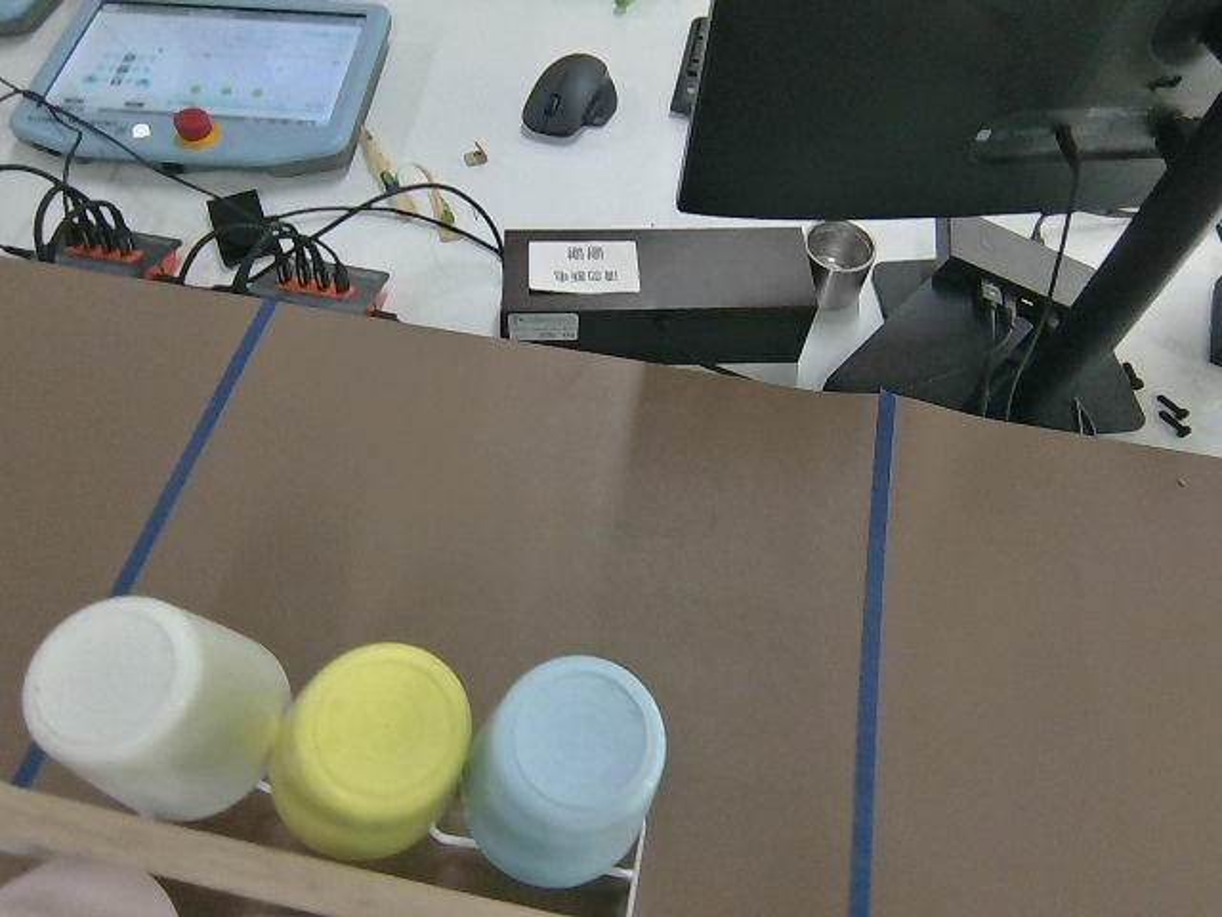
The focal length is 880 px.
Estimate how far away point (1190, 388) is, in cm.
69.1
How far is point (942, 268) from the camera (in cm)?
67.3
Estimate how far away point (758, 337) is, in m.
0.662
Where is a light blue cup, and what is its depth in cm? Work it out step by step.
Position in the image: (566, 759)
Opposite edges: (482, 730), (646, 812)
Size in the image = √((646 - 482)² + (812 - 730)²) = 183 px
Real size ≈ 5.9 cm
Depth = focal length × real size / size in the image = 880 × 5.9 / 183 = 28.4 cm
